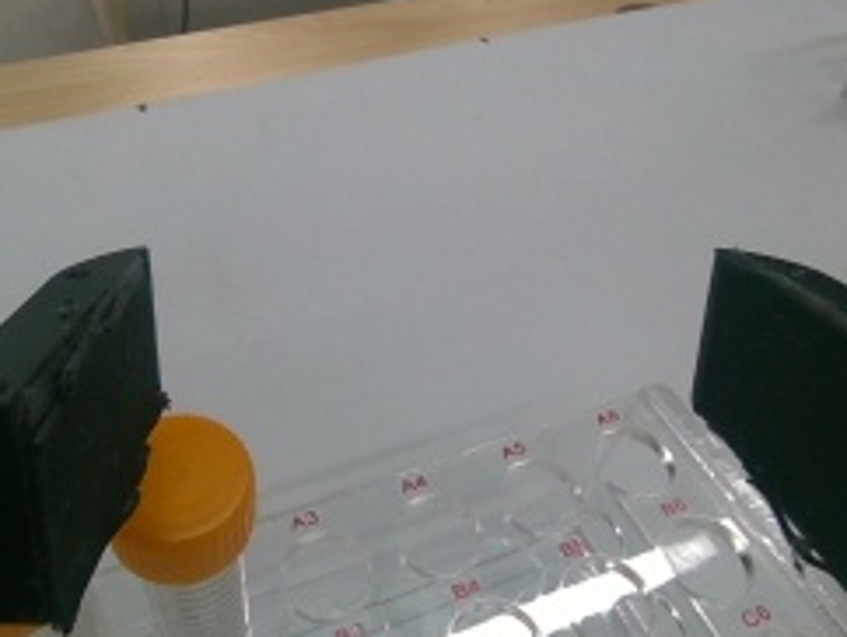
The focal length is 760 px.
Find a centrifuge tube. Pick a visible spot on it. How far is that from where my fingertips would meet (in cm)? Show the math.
Where the fingertips would meet: pixel (416, 297), depth ≈ 11.2 cm
Centrifuge tube: pixel (187, 530), depth ≈ 9.3 cm
Forward = object depth - fingertip depth = 9.3 - 11.2 = -1.9 cm
Right of the fingertips ≈ -3.0 cm
Down from the fingertips ≈ 2.8 cm
Straight-line distance = √(forward² + right² + down²) = √((-1.9)² + (-3.0)² + 2.8²) = 4.5 cm
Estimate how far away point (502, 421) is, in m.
0.26
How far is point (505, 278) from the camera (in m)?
0.31
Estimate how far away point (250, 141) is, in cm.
36.4
